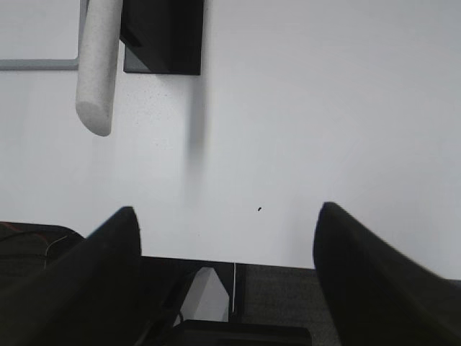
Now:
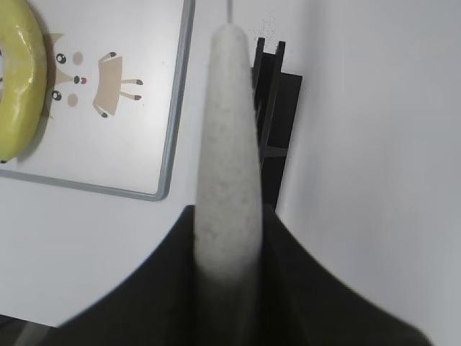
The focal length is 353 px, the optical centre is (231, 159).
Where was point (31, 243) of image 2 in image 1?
out of view
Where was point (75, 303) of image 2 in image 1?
[8, 189]
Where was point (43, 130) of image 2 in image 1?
out of view
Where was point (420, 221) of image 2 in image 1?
[354, 42]
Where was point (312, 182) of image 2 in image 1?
[237, 21]
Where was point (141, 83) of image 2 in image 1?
out of view
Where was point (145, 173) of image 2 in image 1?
[64, 38]
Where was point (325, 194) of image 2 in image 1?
[252, 32]
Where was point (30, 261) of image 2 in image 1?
out of view
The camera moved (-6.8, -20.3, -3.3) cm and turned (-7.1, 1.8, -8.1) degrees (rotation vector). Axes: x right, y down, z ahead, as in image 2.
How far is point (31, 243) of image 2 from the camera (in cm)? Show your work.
In image 1: out of view, so can't triangulate
Depth by eye ≈ 38.5 cm
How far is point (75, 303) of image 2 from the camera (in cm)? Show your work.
In image 1: (8, 189)
Lens distortion: small
Without the rotation = (8, 189) rotated by (7.1, -1.8, 8.1) degrees = (-7, 112)
Disparity in y = 112 - 303 = -191 px
Pixels from centre = 112 - 159 = -47 px
Depth = (focal length * move down - pixels from centre * move ahead) / disparity = (353 * (-20.3) - (-47) * (-3.3)) / (-191) = (-7165.9 - 155.1) / (-191) = -7321 / (-191) = 38.3 cm
